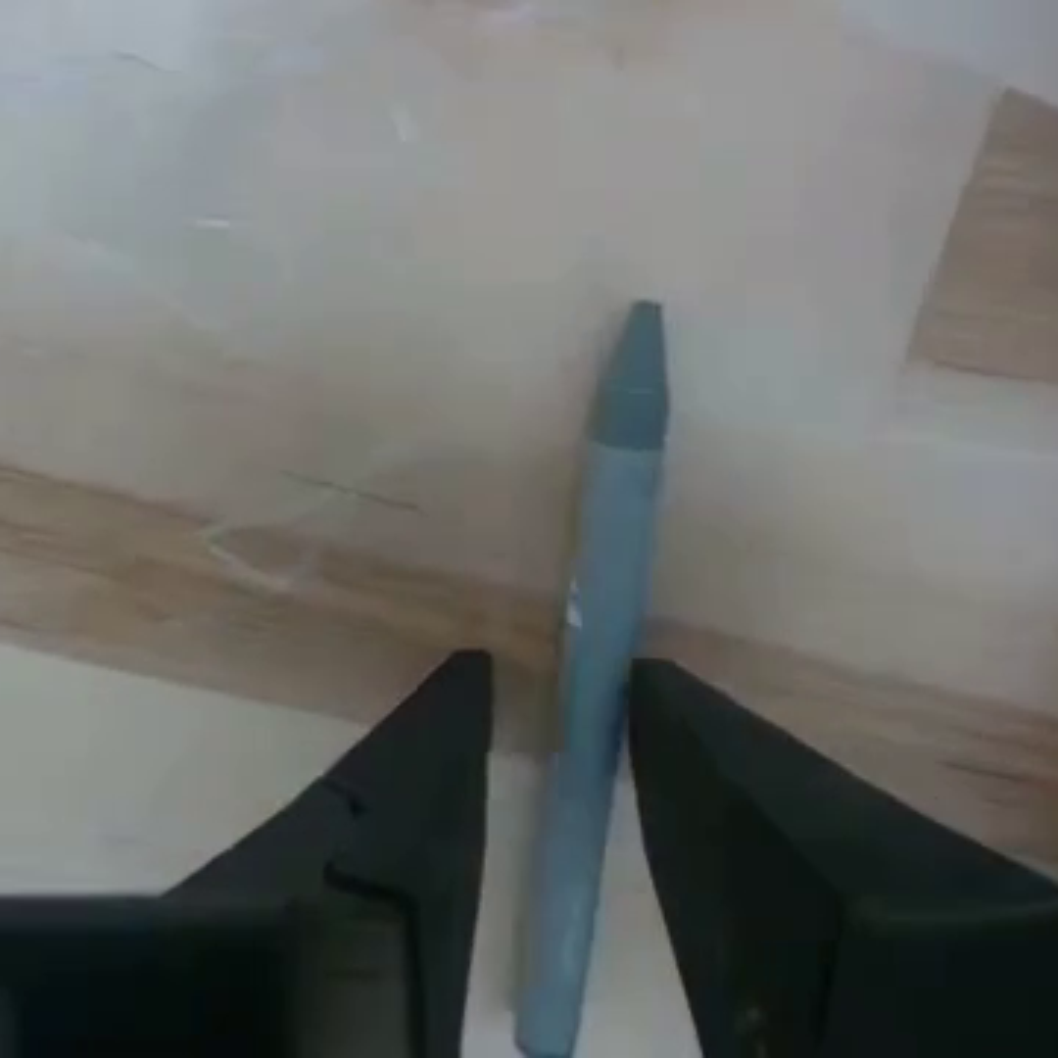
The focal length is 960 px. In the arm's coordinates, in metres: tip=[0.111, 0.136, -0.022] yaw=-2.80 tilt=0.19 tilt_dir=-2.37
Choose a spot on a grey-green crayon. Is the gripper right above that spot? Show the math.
Grey-green crayon: at (598, 615)
Where the gripper would land: (562, 701)
Gap right in the image ≈ 0.002 m
Gap up in the image ≈ 0.013 m
Image right, in the arm's axes = (cos(yaw), sin(yaw)) = (cos(-2.80), sin(-2.80)) = (-0.942, -0.335)
Image up, in the arm's axes = (-sin(yaw), cos(yaw)) = (0.335, -0.942)
Move = gap right × image right + gap up × image up = 0.002 × (-0.942, -0.335) + 0.013 × (0.335, -0.942) = (0.002, -0.013) m
Target = tip + move = (0.111, 0.136) + (0.002, -0.013) = (0.113, 0.123) m
Length of the move = √(0.002² + (-0.013)²) = 0.013 m
Lined up (within 0.02 m)? 0.013 < 0.02, so yes
